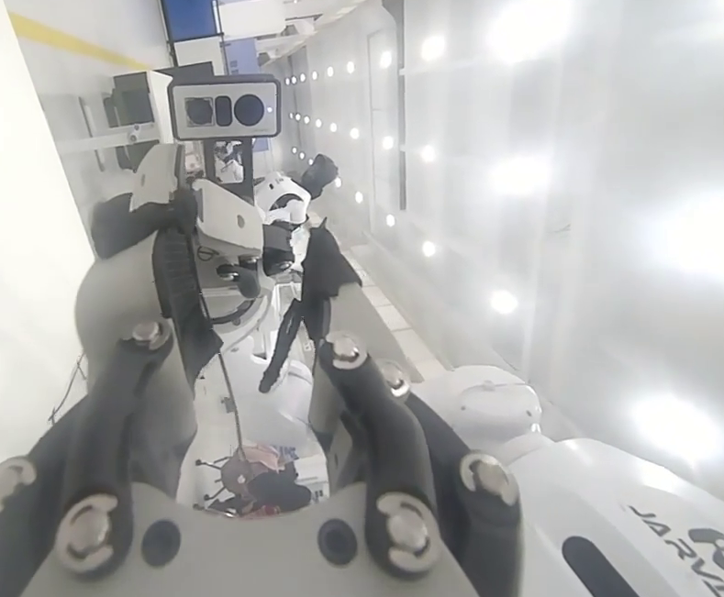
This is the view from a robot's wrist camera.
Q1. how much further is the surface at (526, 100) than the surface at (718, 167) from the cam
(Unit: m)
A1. About 0.96 m

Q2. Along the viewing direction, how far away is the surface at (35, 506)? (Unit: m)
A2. About 0.06 m

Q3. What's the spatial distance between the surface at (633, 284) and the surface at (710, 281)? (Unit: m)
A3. About 0.50 m

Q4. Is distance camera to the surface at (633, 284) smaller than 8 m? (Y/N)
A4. Y

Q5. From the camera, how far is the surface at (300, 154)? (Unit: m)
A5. About 6.62 m

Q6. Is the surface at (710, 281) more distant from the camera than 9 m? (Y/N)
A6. N

